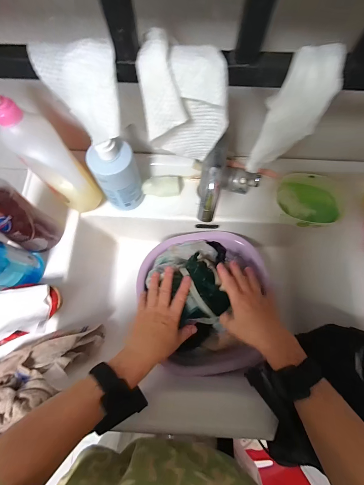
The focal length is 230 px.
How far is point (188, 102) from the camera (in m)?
0.202
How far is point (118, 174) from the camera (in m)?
0.389
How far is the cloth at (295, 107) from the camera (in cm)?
21.9
